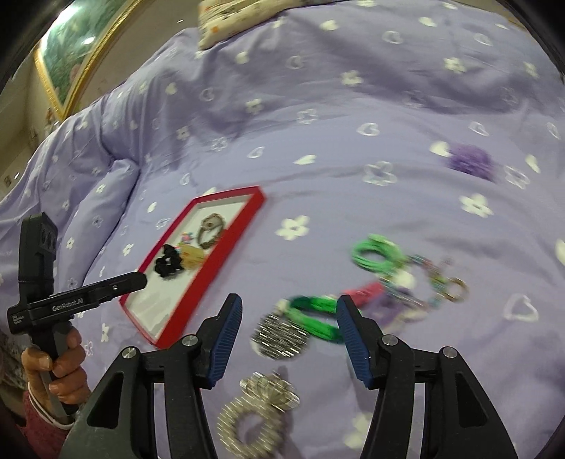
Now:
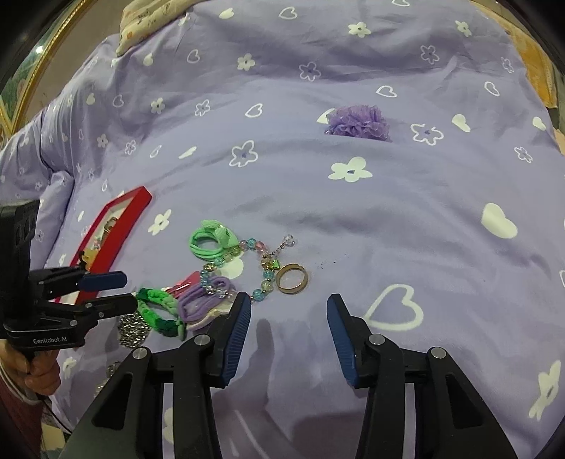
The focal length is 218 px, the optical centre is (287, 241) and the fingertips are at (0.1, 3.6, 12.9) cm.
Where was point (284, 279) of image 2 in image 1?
[450, 290]
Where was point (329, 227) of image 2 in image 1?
[476, 251]
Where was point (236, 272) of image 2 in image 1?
[410, 283]
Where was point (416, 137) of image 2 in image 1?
[508, 179]
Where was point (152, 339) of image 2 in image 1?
[317, 348]
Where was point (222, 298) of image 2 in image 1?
[412, 306]
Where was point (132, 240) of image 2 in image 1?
[252, 242]
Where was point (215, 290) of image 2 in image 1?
[406, 299]
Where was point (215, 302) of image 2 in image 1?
[402, 309]
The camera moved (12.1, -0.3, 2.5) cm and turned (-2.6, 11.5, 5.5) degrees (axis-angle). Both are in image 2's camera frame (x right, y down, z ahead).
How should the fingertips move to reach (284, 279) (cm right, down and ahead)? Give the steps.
In image 1: (450, 290)
Lens distortion: too large to triangulate
Depth by eye ≈ 15.8 cm
Right of the camera = (x - centre x) × depth / focal length = (284 - 287) × 15.8 / 218 = -0.2 cm
Down from the camera = (y - centre y) × depth / focal length = (279 - 241) × 15.8 / 218 = 2.8 cm
From the fingertips = (right, down, depth) - fingertips = (-0.2, 2.8, 15.8) - (0.1, 3.6, 12.9) = (-0.3, -0.8, 2.9) cm
Would the fingertips close on that exact spot? no
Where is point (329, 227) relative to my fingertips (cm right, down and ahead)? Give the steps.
In image 1: (476, 251)
Lens distortion: too large to triangulate
Depth by eye ≈ 17.0 cm
Right of the camera ≈ 3.4 cm
Down from the camera ≈ -1.2 cm
From the fingertips = (right, down, depth) - fingertips = (3.4, -1.2, 17.0) - (0.1, 3.6, 12.9) = (3.3, -4.8, 4.1) cm
Would the fingertips close on that exact spot? no
